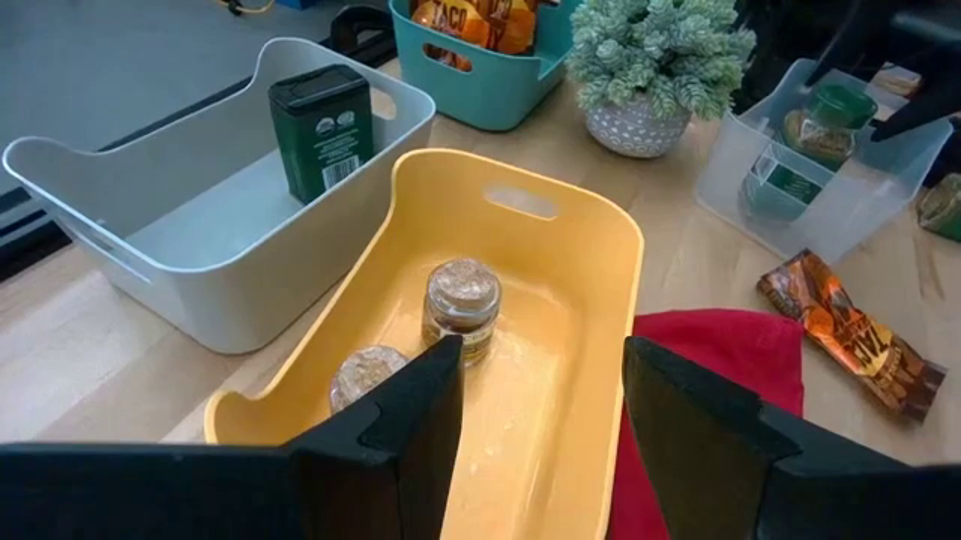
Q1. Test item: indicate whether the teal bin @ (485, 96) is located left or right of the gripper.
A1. left

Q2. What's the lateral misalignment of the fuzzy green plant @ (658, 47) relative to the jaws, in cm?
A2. right 11.8

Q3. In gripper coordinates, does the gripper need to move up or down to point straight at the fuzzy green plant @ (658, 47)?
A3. up

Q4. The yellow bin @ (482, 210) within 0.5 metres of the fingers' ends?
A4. Yes.

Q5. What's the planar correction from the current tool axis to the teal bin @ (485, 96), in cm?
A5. left 1.1, then up 5.7

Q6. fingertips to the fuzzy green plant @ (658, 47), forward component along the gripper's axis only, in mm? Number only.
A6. 303

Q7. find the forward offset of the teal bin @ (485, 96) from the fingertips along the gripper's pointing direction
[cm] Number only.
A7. 33.9

